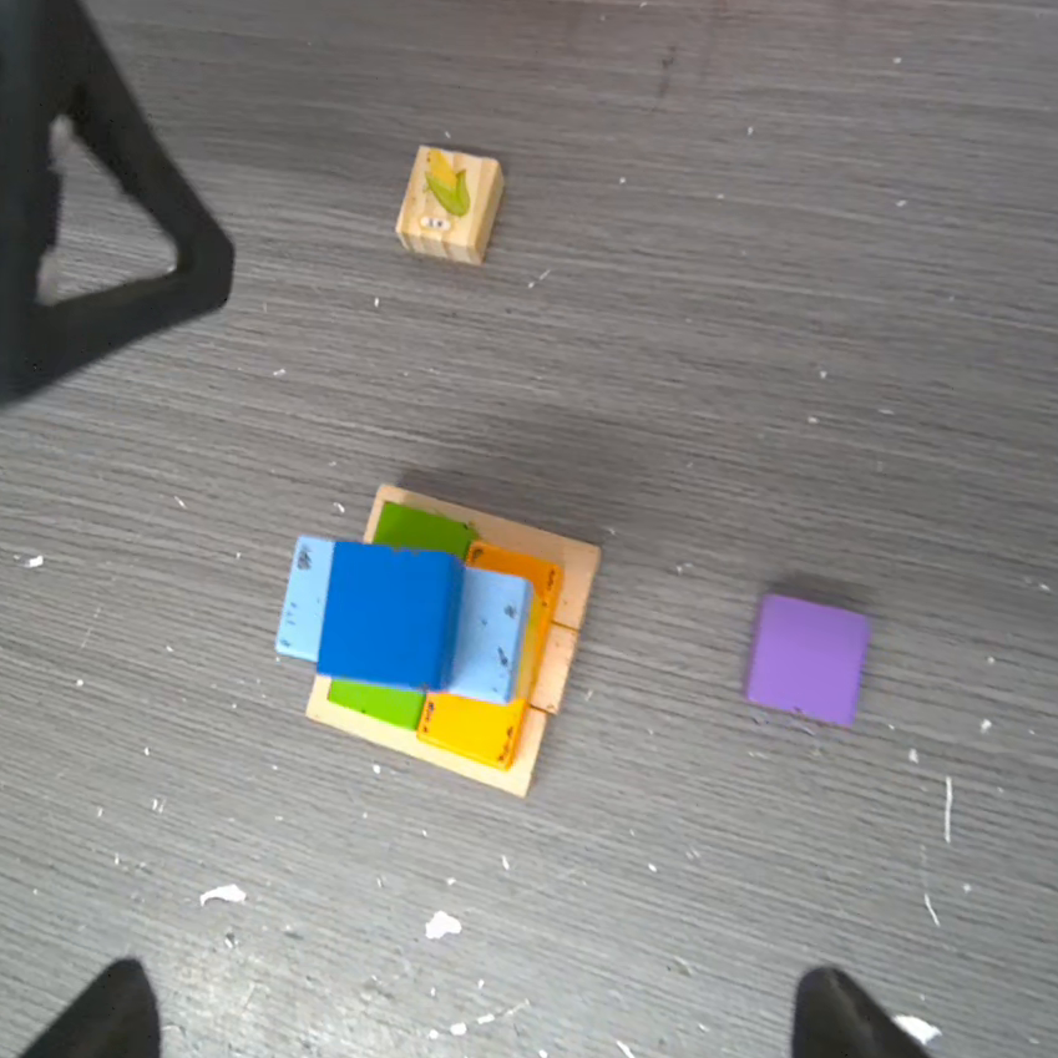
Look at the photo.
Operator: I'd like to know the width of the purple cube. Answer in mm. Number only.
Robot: 31
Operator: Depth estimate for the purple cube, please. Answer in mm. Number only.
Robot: 240
